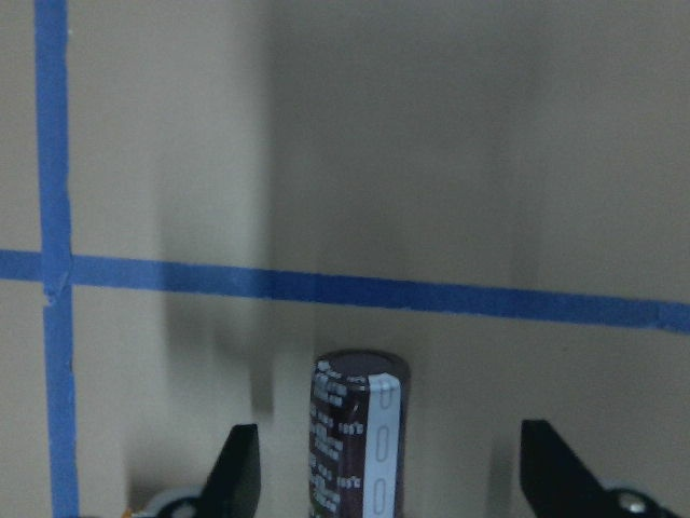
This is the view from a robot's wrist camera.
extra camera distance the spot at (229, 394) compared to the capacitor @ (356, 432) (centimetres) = 3
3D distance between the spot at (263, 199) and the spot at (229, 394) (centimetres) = 7
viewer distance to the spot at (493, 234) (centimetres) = 16
